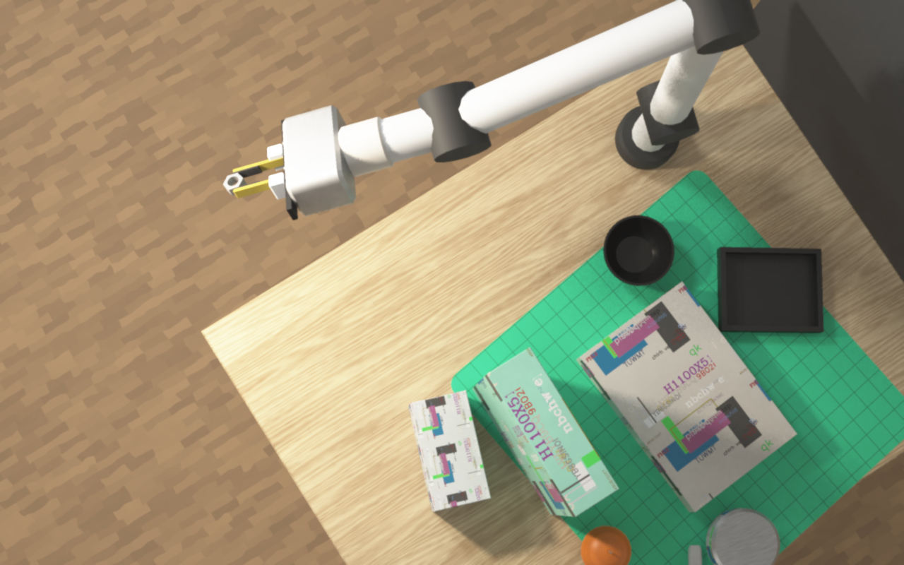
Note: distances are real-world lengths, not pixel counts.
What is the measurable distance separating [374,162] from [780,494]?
2.359 ft

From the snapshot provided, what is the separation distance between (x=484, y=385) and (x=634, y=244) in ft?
1.018

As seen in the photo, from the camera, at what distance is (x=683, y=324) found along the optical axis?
6.011 feet

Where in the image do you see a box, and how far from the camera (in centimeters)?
(544,436), 161.7 centimeters

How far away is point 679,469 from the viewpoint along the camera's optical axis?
1806 millimetres

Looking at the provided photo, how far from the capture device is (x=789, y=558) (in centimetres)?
257.4

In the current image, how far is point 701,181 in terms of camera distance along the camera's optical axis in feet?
6.220

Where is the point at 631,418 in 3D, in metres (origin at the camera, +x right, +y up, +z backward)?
(0.219, -0.166, -1.811)

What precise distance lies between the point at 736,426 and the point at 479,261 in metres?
0.378

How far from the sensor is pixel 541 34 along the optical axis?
8.802 feet

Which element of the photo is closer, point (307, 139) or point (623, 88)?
point (307, 139)

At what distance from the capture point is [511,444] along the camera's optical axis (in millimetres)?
1785

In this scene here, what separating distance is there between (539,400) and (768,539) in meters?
0.385

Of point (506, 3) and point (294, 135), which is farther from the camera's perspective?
point (506, 3)

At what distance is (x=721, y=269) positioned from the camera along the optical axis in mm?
1862

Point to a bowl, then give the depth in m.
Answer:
(638, 250), 1.874 m

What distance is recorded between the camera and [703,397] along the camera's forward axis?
5.973 feet

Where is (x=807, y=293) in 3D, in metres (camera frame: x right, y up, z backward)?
(0.451, -0.014, -1.880)

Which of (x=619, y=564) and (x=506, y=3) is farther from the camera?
(x=506, y=3)
